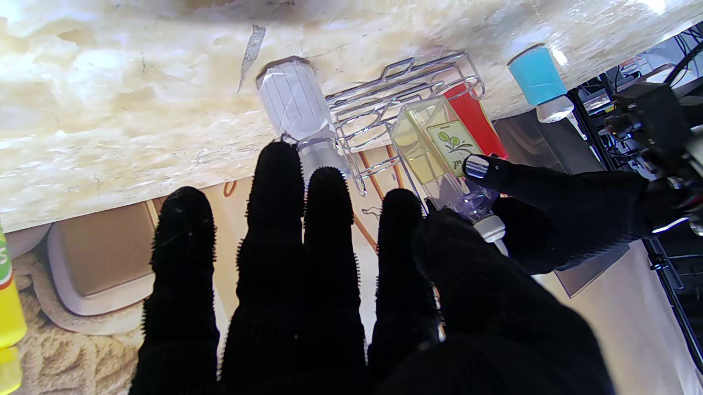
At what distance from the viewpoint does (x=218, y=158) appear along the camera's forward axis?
0.322 m

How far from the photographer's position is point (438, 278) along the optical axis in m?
0.073

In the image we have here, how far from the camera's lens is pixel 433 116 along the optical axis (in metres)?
0.255

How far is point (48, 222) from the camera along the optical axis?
30.8cm

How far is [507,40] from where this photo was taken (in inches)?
12.37

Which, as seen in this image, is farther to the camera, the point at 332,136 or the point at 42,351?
the point at 42,351

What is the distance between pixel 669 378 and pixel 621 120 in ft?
3.081

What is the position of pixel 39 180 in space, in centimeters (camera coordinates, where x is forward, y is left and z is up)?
(23.0, 23.2, 1.2)

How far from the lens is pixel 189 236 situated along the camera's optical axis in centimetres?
9.0

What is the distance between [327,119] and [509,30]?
22.8cm

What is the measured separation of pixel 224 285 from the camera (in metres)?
0.366

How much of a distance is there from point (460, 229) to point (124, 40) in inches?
6.76

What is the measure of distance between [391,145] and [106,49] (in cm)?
50.7

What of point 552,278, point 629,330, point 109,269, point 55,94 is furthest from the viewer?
point 629,330

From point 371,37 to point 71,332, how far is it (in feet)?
1.244

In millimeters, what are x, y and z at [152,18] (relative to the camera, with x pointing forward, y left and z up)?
(138, 86, 83)

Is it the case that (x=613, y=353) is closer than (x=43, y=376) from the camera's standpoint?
No

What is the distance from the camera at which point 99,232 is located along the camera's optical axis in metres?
0.335

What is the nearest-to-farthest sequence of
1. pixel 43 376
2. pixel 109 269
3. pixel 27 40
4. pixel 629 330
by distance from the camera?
pixel 27 40
pixel 43 376
pixel 109 269
pixel 629 330

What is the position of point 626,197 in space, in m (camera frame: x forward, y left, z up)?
(0.193, -0.188, -0.001)

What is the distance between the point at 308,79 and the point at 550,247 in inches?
8.12

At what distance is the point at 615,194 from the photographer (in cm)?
19.3

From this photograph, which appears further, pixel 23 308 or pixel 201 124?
pixel 23 308
